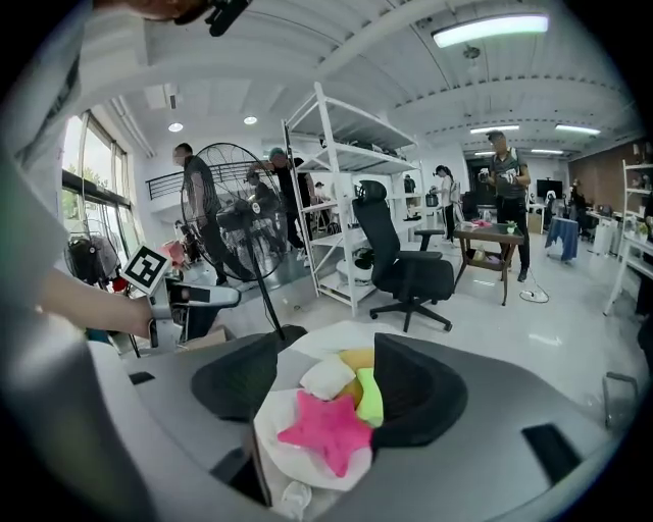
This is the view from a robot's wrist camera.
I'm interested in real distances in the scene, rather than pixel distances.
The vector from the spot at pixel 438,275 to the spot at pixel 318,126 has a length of 178 centimeters.
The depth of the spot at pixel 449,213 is 277 centimeters.
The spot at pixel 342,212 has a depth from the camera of 113 centimeters.
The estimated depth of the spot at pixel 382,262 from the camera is 103 centimeters.
